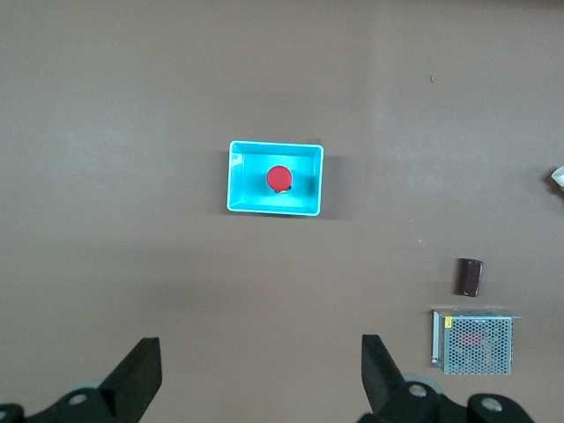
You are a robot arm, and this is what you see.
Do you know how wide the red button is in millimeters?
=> 37
